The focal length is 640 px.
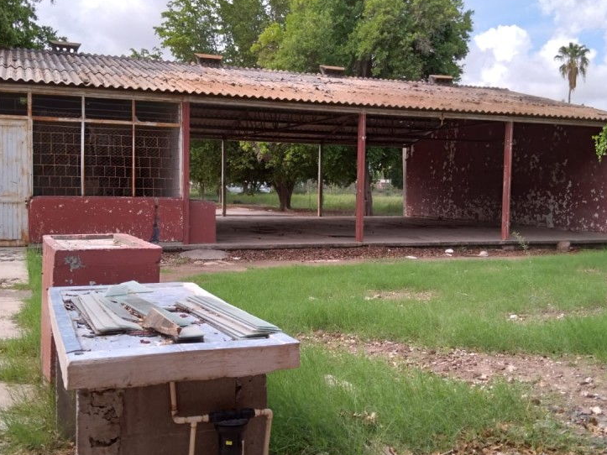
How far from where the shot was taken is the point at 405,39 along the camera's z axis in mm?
24748

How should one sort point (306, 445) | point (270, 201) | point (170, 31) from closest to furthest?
1. point (306, 445)
2. point (170, 31)
3. point (270, 201)

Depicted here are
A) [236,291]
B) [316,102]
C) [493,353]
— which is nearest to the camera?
[493,353]

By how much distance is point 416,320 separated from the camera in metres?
6.50

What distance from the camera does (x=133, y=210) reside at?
42.3ft

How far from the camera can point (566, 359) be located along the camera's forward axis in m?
5.48

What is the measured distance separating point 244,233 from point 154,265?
1250 cm

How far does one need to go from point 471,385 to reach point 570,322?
199 centimetres

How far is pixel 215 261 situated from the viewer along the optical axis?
1252cm

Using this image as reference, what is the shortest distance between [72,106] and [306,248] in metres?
5.69

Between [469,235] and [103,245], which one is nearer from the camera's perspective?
[103,245]

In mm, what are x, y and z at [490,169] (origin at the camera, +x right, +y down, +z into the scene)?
(6262, -1923, 21333)

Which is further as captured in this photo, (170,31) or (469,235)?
(170,31)

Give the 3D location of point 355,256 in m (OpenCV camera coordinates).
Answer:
(1.12, 0.63, 13.83)

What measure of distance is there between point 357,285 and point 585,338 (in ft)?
12.8

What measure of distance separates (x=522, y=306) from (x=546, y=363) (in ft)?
6.95

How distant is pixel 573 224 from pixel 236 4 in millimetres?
23939

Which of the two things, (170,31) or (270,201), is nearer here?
(170,31)

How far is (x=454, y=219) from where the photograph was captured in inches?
910

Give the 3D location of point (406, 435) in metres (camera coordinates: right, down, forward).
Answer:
(0.60, 1.21, 3.71)

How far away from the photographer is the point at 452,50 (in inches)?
1015

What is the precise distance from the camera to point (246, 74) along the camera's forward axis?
1692 cm

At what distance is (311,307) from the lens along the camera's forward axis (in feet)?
22.9
